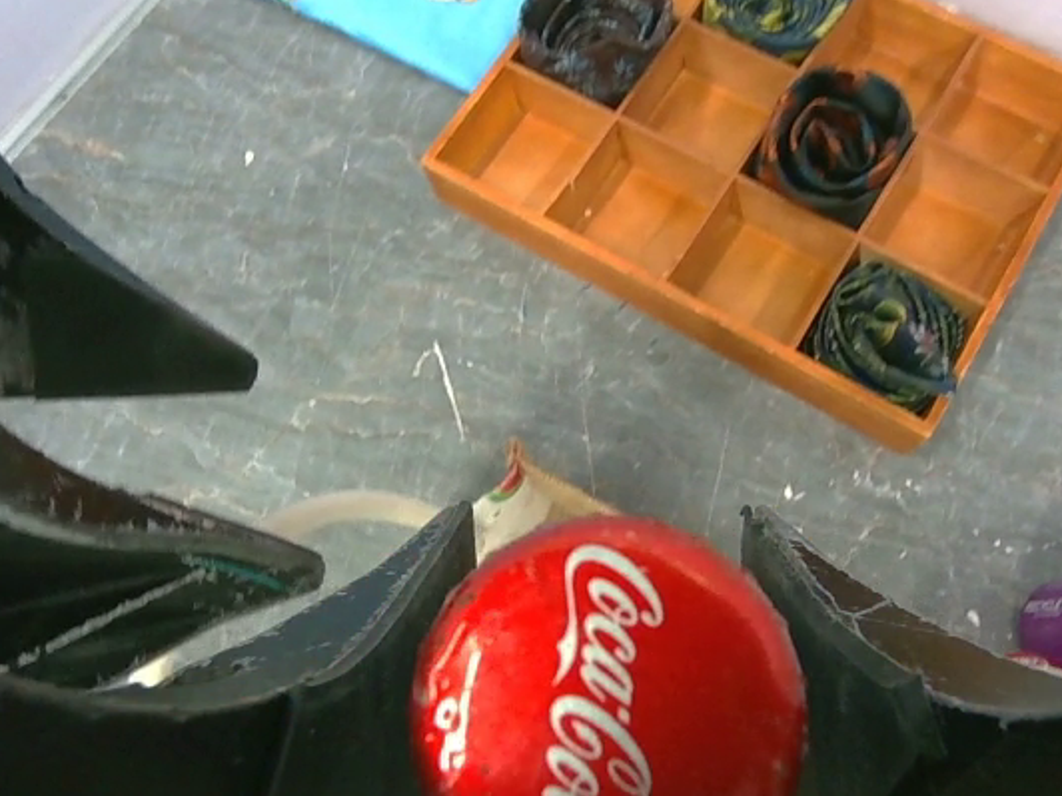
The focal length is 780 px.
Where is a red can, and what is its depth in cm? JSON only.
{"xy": [609, 709], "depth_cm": 8.6}
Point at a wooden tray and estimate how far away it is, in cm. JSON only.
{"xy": [631, 196], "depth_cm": 51.7}
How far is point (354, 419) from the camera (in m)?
0.49
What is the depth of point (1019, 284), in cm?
49.4
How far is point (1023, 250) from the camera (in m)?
0.45
